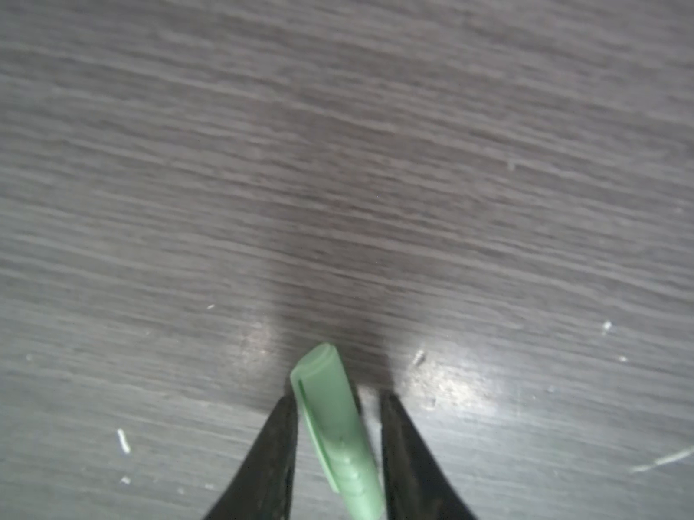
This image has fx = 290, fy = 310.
I'd like to know which is nearer the camera: the spot at pixel (260,482) or the spot at pixel (88,434).

The spot at pixel (260,482)

please estimate depth for the pale green pen cap located at (325,382)
I need it in cm.

Approximately 8.5 cm

What's the 3D distance the spot at pixel (552,190) to the pale green pen cap located at (325,382) in cm?

Approximately 7.8 cm

Estimate the distance between the camera and the spot at pixel (146,362). I need it in cm.

Approximately 9.2 cm

